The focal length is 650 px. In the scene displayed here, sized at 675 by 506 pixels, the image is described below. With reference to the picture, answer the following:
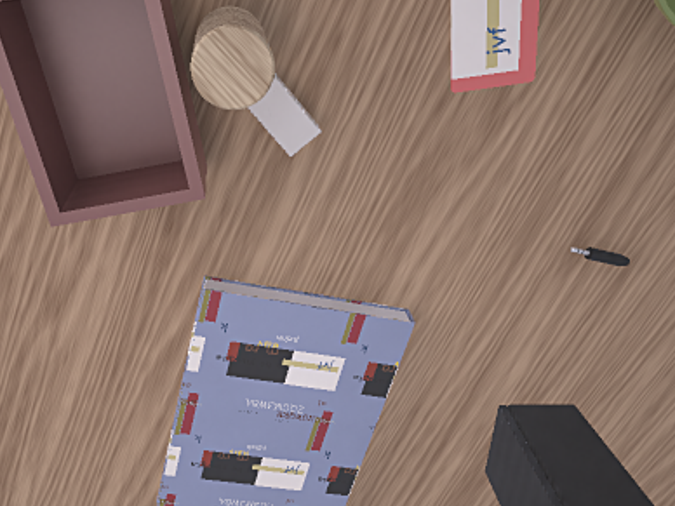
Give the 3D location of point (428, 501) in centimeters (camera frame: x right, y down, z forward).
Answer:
(8.0, 22.0, 59.7)

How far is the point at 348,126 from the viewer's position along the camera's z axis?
42.5 cm

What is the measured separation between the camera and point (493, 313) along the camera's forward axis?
51.2 cm

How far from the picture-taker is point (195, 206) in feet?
1.42

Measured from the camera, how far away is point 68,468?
1.699 feet

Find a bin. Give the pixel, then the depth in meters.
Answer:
(96,86), 0.383 meters

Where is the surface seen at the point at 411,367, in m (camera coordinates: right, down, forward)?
(0.057, 0.090, 0.524)

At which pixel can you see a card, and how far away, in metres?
(494, 13), 0.408 metres

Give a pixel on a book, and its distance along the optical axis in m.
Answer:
(277,407), 0.498 m

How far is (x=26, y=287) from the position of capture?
0.44 metres

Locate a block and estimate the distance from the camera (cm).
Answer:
[286,117], 39.8 cm

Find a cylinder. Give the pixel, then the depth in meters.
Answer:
[232,59], 0.318 meters

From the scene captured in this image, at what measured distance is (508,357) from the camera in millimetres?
534

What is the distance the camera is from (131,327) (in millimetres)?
467

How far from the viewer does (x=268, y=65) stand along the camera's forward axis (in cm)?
32.2
